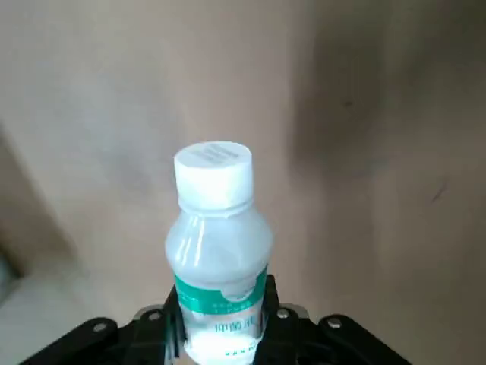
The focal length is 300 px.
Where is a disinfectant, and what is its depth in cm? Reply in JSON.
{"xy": [220, 239], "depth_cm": 10.6}
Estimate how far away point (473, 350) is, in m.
0.292
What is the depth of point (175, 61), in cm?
18.2
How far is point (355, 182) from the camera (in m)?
0.212
